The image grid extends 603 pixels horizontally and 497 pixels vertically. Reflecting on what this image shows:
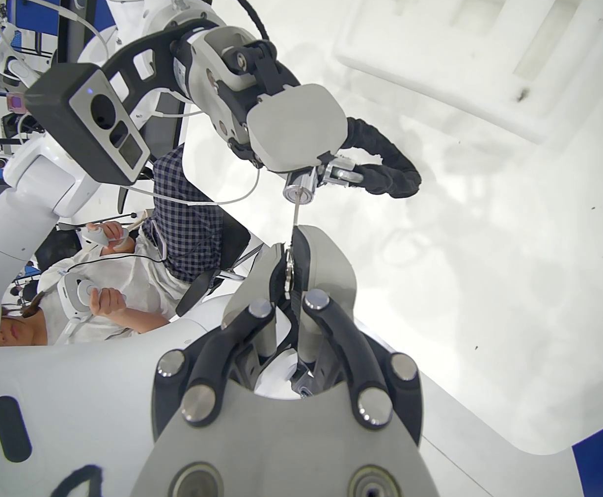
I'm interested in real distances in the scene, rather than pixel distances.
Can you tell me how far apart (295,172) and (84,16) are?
3.053 ft

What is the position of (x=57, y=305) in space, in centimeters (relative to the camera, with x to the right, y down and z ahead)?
(-71.0, 16.9, 63.0)

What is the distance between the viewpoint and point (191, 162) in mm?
630

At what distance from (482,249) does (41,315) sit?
110.2 cm

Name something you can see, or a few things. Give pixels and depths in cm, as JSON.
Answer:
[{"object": "foam tray", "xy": [460, 77], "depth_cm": 26.9}]

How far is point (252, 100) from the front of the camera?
5.24 inches

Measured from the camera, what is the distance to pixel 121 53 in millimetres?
138

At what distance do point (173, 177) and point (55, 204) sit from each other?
14.06 inches

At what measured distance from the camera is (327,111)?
0.128m

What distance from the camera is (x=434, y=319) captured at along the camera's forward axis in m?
0.390

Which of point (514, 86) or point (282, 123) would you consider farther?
point (514, 86)

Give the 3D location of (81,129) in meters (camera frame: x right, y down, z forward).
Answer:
(-0.115, -0.062, 0.111)

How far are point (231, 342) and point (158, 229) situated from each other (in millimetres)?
828

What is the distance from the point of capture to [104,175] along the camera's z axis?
144 mm

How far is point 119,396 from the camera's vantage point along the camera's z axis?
272mm

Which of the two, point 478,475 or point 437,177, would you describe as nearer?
point 437,177

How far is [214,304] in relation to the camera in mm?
477

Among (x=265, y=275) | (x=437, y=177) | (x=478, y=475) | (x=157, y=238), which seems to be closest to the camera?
(x=265, y=275)
